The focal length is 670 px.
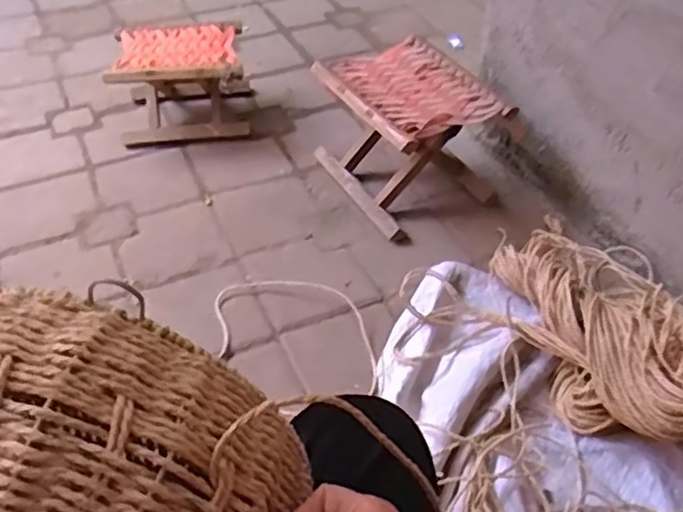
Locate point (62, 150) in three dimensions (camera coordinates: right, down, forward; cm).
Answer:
(-63.4, -24.0, 153.2)

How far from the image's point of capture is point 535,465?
2.979 ft

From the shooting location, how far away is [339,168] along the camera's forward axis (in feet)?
4.706

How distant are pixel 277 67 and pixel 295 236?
2.189 feet

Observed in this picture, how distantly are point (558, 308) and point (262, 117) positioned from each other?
90.4cm

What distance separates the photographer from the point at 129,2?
84.90 inches

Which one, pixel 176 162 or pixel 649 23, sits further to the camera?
pixel 176 162

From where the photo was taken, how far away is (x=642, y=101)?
3.573ft

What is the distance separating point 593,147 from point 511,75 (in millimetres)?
261

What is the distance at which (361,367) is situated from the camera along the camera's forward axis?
3.545 feet

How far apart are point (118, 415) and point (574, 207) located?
3.843ft

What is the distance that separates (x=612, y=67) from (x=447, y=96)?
299 mm

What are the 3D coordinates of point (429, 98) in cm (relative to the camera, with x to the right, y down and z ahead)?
(16.9, -30.1, 126.9)

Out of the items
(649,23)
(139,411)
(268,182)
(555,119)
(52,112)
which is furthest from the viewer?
(52,112)

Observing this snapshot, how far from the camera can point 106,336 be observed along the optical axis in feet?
1.136

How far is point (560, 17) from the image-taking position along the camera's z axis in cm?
120.0

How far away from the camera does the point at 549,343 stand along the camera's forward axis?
104.5 cm

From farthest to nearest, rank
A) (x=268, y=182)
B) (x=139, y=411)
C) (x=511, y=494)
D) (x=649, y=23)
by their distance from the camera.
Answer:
(x=268, y=182)
(x=649, y=23)
(x=511, y=494)
(x=139, y=411)

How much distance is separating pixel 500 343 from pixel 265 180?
0.653 m

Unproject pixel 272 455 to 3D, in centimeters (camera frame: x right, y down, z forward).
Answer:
(-3.9, 11.2, 37.5)

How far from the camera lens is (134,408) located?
1.076ft
